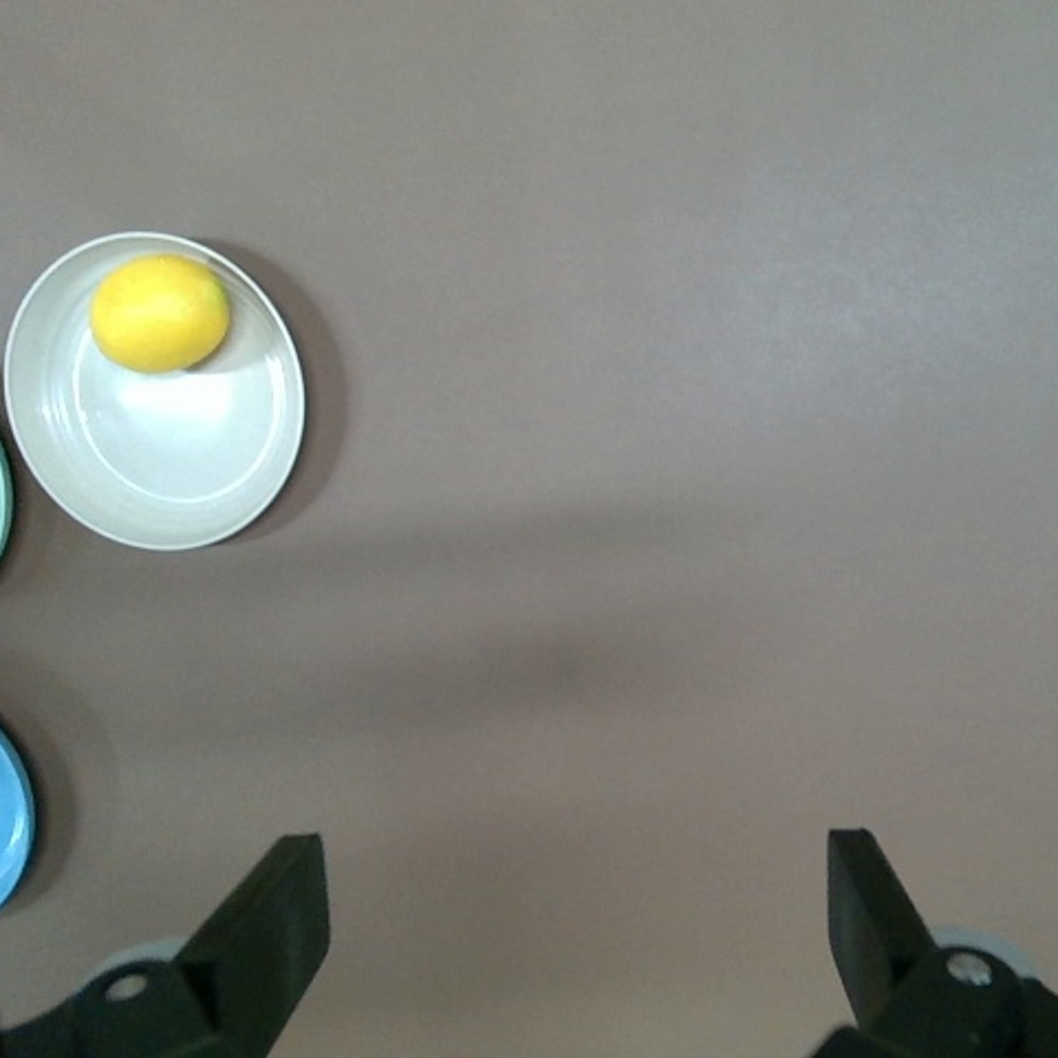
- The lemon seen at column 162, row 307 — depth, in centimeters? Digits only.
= 47.9
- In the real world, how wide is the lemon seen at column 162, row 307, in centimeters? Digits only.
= 7.4
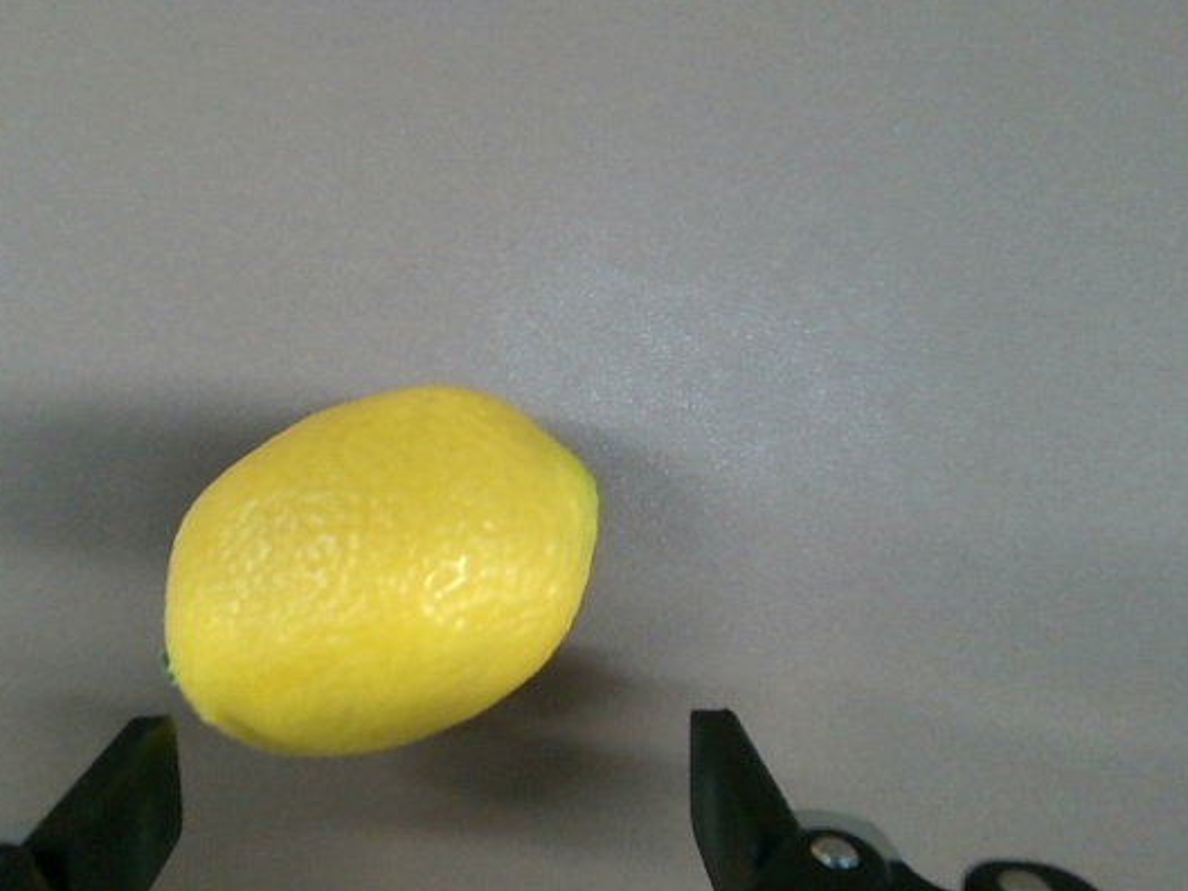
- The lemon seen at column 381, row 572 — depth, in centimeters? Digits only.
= 13.4
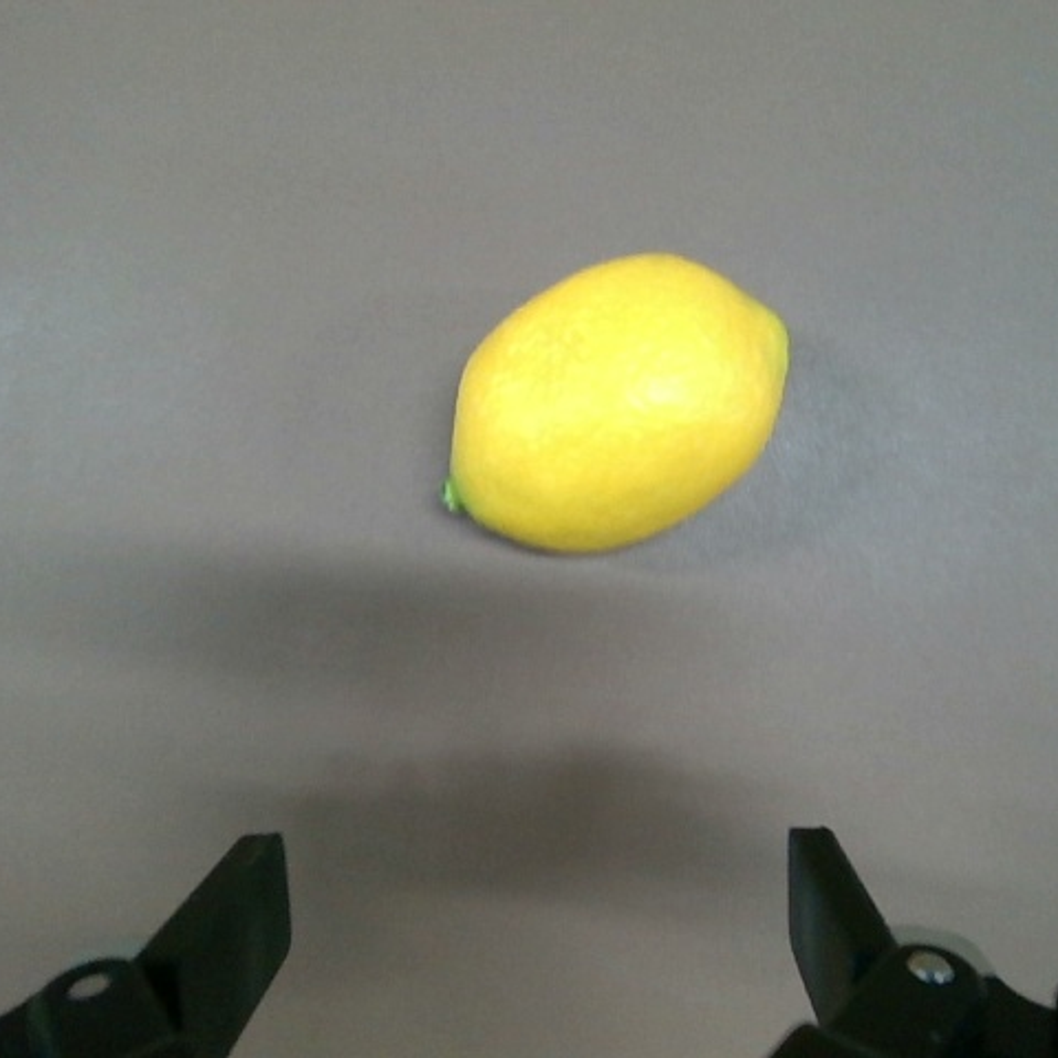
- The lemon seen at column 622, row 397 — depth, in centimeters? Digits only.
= 17.9
